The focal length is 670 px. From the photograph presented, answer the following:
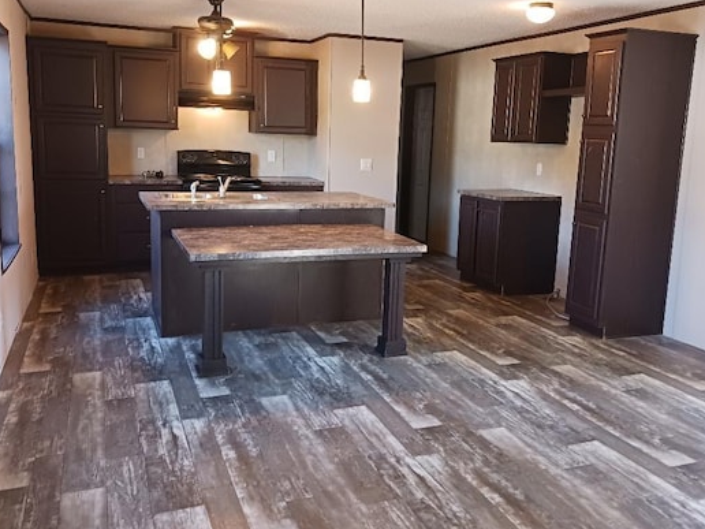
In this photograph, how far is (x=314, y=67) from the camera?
270 inches

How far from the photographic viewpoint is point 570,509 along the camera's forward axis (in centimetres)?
262

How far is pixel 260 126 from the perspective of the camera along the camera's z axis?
682 centimetres

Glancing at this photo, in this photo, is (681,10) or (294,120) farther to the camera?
(294,120)

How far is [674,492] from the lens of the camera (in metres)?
2.76

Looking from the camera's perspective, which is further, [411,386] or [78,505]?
[411,386]

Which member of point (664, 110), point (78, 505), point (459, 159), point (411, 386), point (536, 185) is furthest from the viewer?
point (459, 159)

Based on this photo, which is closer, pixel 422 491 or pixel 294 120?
pixel 422 491

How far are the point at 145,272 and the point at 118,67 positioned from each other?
1932 mm

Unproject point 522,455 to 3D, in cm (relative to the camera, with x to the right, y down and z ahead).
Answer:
(77, 87, 305)

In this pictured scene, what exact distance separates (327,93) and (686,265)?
3693 mm

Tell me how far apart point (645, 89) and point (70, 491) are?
417 cm

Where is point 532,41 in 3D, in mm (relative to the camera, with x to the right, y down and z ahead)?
(1694, -2100, 6216)

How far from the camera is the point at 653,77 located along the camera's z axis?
177 inches

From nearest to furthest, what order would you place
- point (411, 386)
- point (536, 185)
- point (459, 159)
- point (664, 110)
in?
point (411, 386)
point (664, 110)
point (536, 185)
point (459, 159)

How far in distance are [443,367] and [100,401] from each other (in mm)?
1981

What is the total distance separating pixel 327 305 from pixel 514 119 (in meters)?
2.58

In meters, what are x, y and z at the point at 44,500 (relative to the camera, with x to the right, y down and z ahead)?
(-1.17, 0.90, 2.60)

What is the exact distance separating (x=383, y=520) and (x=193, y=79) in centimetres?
505

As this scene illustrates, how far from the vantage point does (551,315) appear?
5.42 meters

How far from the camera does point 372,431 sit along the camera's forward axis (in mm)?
3265

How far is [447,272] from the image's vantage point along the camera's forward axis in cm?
692

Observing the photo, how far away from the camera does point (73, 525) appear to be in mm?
2449
